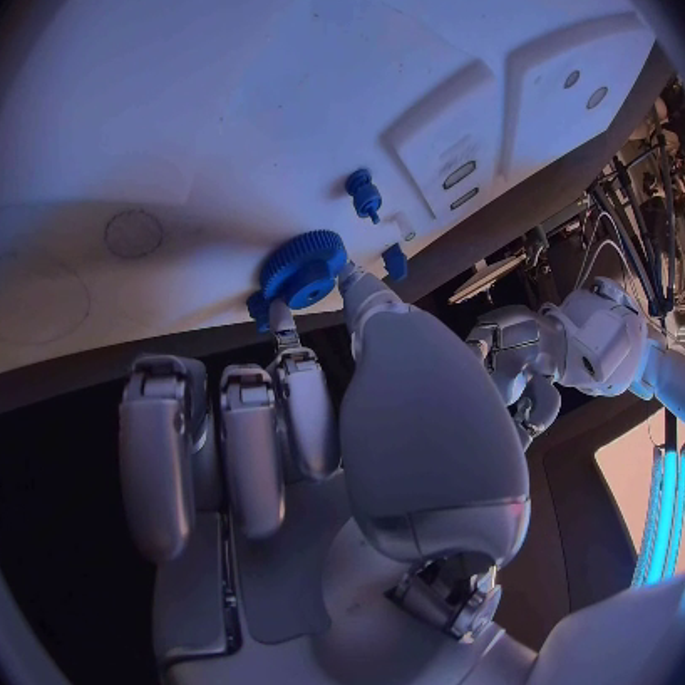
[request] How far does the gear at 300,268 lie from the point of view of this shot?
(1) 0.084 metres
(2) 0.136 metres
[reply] 2
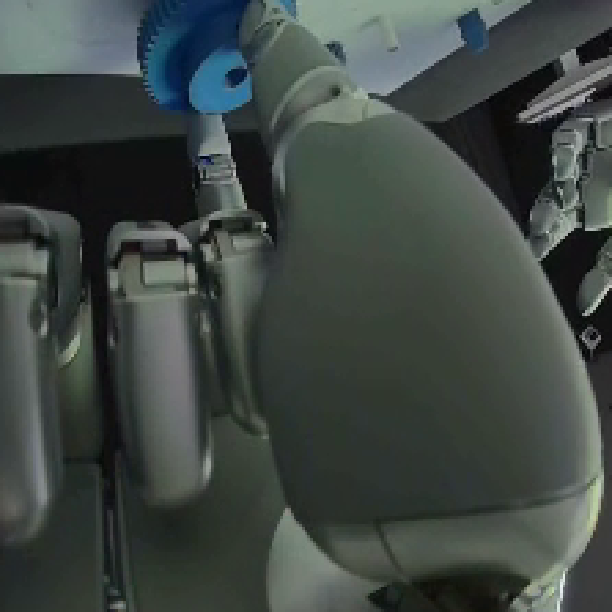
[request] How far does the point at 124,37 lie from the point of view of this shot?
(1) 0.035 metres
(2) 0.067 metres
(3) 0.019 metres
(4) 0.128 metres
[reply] 4
